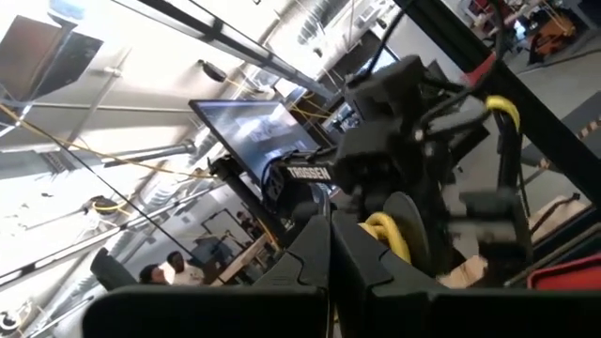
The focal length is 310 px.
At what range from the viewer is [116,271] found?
5.442 ft

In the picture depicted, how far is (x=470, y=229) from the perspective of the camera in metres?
0.220

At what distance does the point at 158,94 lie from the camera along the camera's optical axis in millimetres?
3509

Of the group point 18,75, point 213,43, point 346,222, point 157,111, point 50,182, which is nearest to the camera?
point 346,222

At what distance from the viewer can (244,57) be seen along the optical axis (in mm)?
2754

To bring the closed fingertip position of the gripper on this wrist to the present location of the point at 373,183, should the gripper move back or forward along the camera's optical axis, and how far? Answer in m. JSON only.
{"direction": "forward", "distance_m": 0.157}

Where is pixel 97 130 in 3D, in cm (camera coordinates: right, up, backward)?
(-218.9, 44.7, -320.6)

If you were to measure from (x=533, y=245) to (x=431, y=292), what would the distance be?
0.638 meters

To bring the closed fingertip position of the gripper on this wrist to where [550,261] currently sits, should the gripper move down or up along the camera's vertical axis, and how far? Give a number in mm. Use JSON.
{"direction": "down", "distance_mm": 125}

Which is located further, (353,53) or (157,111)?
(353,53)

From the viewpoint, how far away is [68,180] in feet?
9.890

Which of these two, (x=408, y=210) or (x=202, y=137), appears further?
(x=202, y=137)

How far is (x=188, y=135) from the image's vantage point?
4648mm

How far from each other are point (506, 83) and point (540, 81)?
4.134 meters

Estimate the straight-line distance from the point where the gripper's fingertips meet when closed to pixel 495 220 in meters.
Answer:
0.161

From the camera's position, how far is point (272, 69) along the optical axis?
11.039ft

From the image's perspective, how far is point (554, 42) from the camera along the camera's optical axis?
3.814 meters

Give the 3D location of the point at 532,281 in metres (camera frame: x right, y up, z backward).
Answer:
(0.327, -0.156, -0.428)

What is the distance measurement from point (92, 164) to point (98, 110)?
60.3 centimetres

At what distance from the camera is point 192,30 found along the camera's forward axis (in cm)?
192.1

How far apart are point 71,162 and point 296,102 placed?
3117mm

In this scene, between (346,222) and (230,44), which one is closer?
(346,222)

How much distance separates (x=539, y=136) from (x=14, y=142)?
3.478 m

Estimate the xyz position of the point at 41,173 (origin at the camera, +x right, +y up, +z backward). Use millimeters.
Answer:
(-2290, -11, -2636)

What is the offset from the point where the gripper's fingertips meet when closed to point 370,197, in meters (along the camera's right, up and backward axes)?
(0.048, -0.003, -0.154)

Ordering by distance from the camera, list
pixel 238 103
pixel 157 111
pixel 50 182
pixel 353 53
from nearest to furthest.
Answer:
pixel 238 103 → pixel 50 182 → pixel 157 111 → pixel 353 53

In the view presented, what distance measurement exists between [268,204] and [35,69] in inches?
78.58
